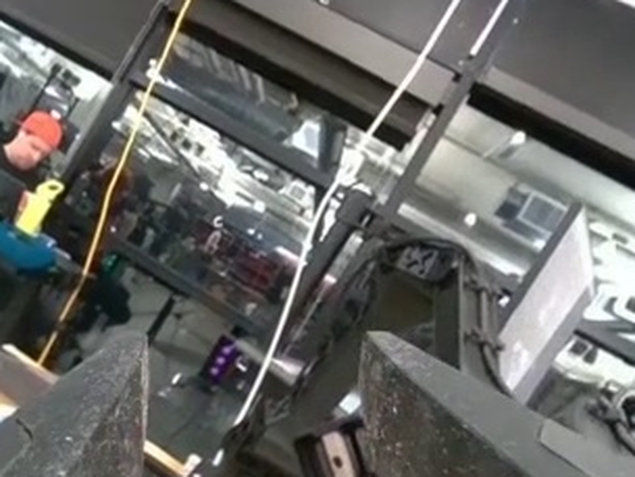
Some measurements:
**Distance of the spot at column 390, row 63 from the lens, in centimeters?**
Roughly 331.2 centimeters

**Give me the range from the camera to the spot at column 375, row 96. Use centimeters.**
Roughly 336.7 centimeters

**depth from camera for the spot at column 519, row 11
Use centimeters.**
Roughly 348.7 centimeters

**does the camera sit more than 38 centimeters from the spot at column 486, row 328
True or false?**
True

